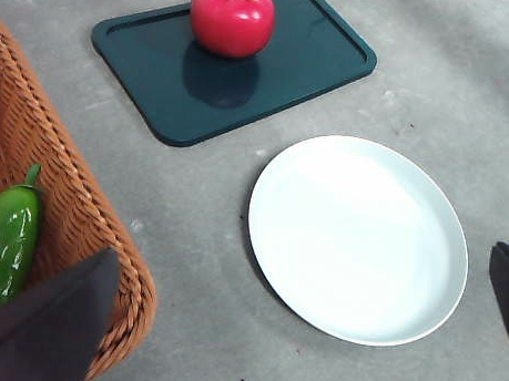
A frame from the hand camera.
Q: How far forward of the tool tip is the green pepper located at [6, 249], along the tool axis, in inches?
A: 6.4 in
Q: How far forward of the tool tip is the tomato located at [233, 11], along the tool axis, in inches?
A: 15.2 in
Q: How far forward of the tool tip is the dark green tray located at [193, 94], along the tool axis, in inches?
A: 14.1 in
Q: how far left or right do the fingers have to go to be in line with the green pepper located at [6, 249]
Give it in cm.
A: Left: 18.6 cm
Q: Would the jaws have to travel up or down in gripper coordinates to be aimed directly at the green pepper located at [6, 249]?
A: Down
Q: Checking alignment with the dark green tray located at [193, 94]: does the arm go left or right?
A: Left
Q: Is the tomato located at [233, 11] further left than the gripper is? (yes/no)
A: Yes
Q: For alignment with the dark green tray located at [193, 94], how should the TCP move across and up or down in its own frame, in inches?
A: Left: 4.3 in / down: 2.2 in
